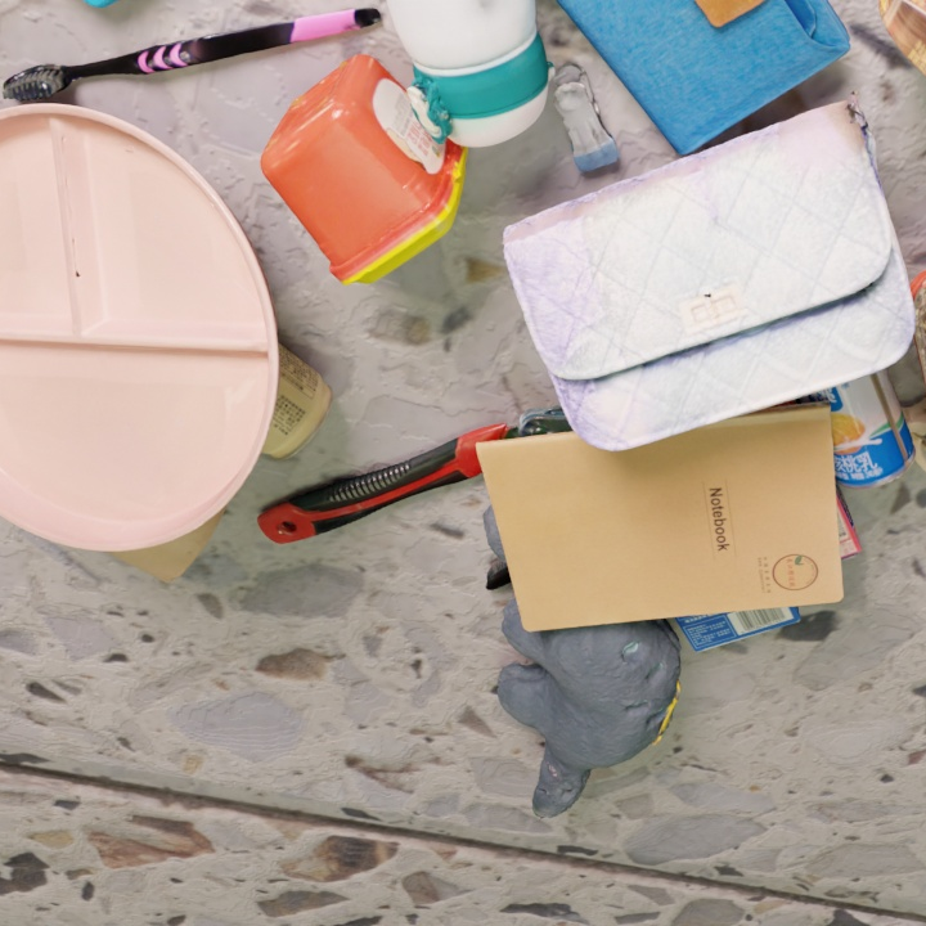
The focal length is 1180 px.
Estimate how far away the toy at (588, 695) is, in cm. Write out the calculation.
Edges: (553, 629), (553, 817)
Physical size: about 13.8 cm
Size in pixels = 817 - 629 = 188 px
Depth = focal length * physical size / size in pixels = 1180 * 13.8 / 188 = 86.6 cm
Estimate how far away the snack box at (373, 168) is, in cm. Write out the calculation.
Edges: (310, 88), (431, 245)
Physical size: about 9.7 cm
Size in pixels = sqrt((431 - 310)^2 + (245 - 88)^2) = 198 px
Depth = focal length * physical size / size in pixels = 1180 * 9.7 / 198 = 57.8 cm
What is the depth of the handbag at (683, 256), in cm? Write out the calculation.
Edges: (534, 344), (894, 224)
Physical size: about 19.6 cm
Size in pixels = sqrt((894 - 534)^2 + (344 - 224)^2) = 379 px
Depth = focal length * physical size / size in pixels = 1180 * 19.6 / 379 = 61.0 cm
